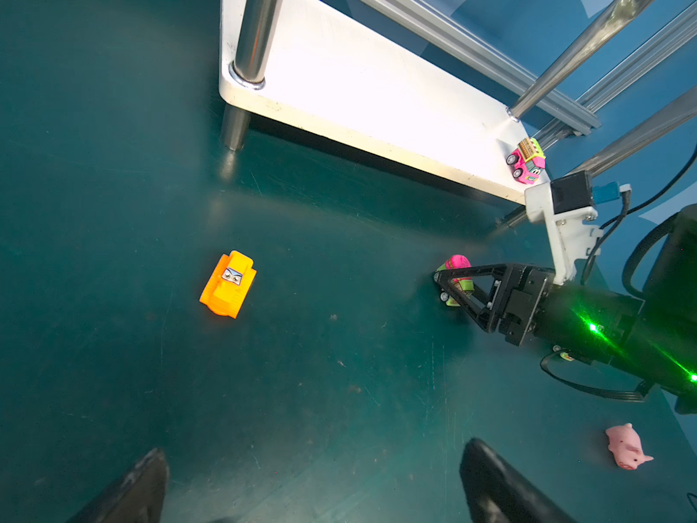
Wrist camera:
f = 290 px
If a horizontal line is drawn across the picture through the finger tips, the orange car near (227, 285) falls above it.
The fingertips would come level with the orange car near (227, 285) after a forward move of 12.6 cm.
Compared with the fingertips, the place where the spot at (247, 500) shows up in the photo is lower.
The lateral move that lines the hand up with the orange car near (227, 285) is 5.8 cm to the left.
